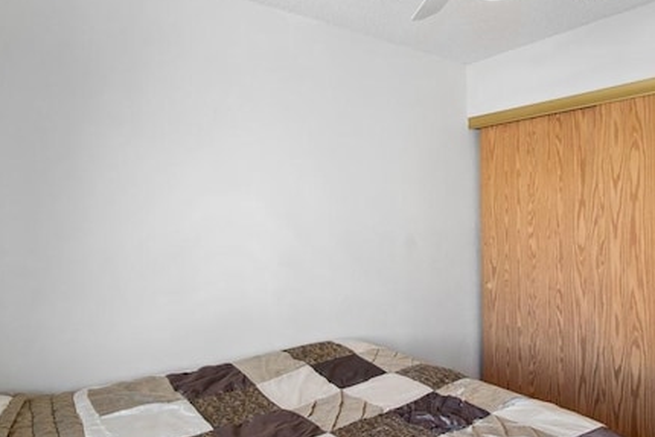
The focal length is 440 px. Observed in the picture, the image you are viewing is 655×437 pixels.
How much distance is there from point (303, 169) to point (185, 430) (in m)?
1.30

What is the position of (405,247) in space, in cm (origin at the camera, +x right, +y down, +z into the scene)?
(49, 18, 265)

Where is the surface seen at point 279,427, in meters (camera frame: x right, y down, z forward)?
(-0.14, 0.65, 1.39)

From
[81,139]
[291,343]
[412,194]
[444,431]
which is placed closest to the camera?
[444,431]

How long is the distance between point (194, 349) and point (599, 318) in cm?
204

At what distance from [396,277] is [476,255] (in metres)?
0.71

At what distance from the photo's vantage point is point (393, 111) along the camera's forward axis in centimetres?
262

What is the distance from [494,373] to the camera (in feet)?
9.16

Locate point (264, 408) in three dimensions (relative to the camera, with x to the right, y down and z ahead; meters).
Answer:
(-0.21, 0.66, 1.54)

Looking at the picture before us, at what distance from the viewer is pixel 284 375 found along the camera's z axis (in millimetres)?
1815

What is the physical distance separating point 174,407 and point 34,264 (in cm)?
73

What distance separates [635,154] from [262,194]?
6.08 feet

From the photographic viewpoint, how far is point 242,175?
6.96 ft

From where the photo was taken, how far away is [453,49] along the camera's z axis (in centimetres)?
269

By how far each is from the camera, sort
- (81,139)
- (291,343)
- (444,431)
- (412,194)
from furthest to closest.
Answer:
1. (412,194)
2. (291,343)
3. (81,139)
4. (444,431)

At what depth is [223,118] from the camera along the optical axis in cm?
207

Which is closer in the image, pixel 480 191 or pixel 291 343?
pixel 291 343

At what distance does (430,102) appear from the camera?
9.10 ft

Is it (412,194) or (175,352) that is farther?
(412,194)

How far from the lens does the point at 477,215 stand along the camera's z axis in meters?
2.98

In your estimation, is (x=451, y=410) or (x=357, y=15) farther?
(x=357, y=15)

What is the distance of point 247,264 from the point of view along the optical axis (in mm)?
2131

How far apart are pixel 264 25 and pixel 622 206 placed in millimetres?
1994
